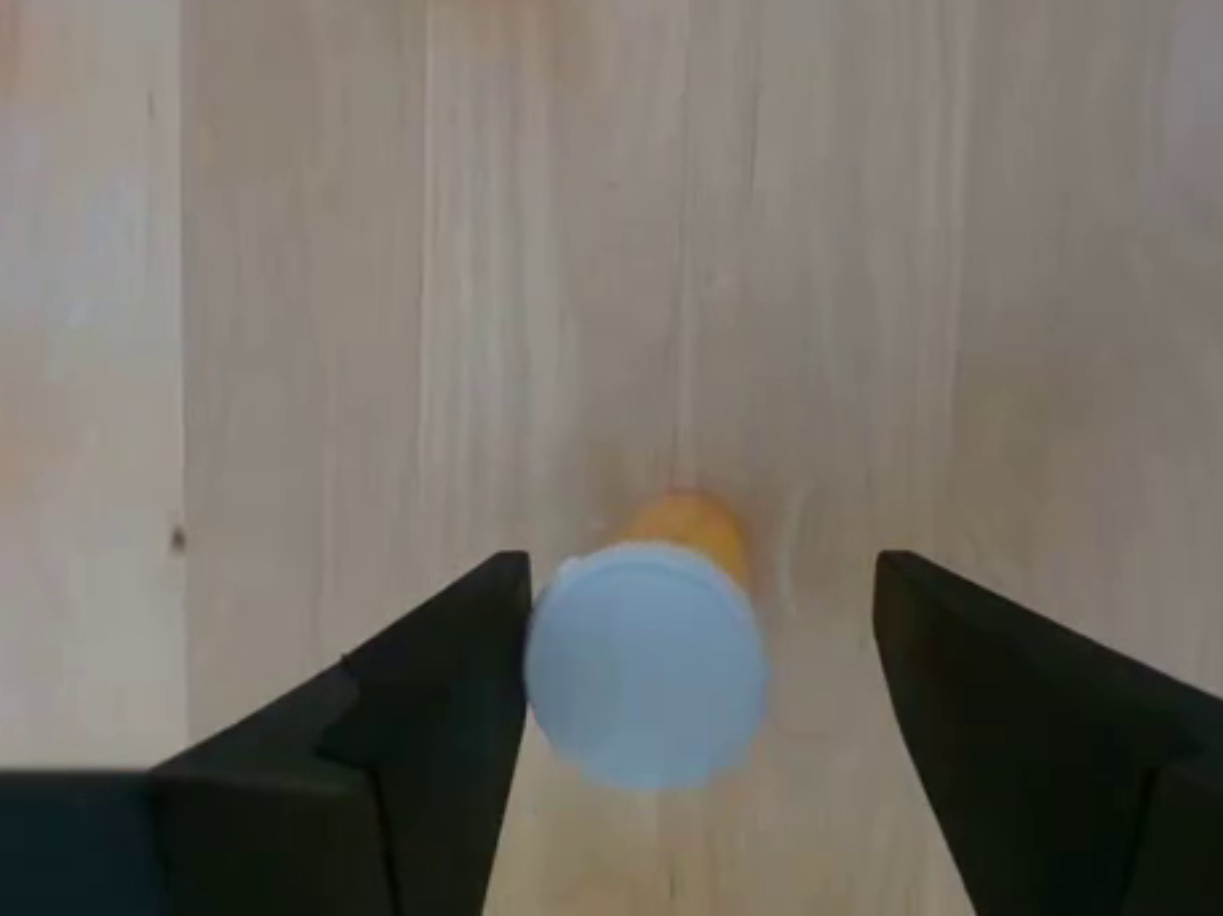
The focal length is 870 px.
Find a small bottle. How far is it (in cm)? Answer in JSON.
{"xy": [650, 655], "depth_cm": 9.2}
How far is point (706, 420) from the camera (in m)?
0.150
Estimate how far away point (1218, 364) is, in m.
0.138
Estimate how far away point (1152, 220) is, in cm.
13.8
